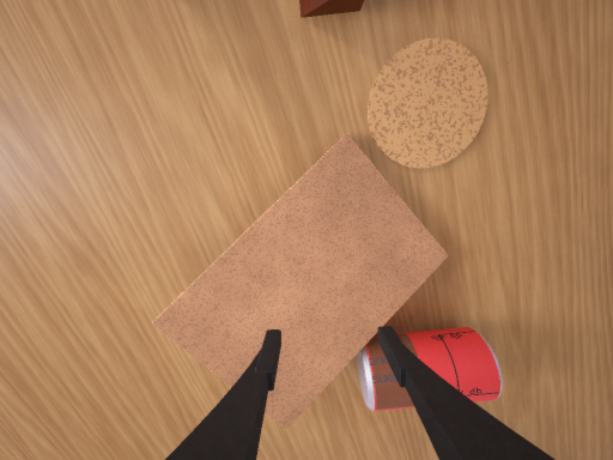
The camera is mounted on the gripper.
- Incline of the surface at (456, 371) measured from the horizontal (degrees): 34
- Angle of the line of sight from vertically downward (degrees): 16
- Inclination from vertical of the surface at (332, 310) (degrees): 75
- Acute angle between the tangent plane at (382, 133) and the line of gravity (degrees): 90
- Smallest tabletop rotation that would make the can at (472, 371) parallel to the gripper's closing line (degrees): 4
